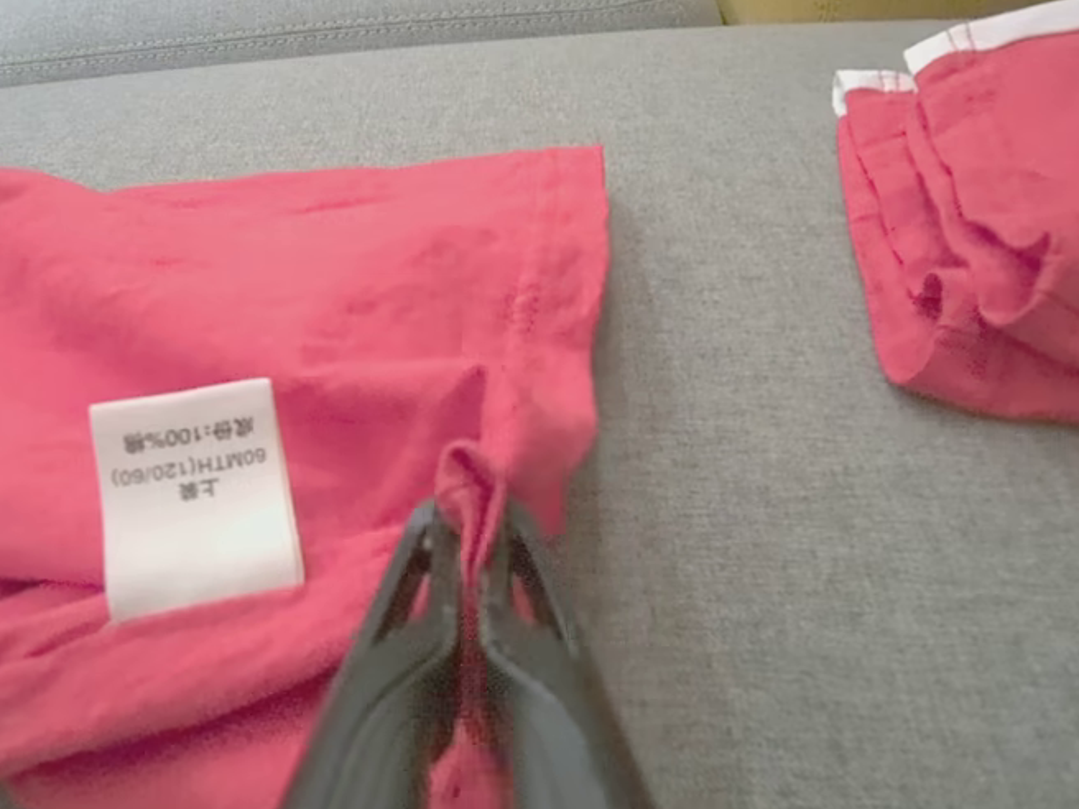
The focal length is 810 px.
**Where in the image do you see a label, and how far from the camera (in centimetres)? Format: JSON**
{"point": [198, 499], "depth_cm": 11}

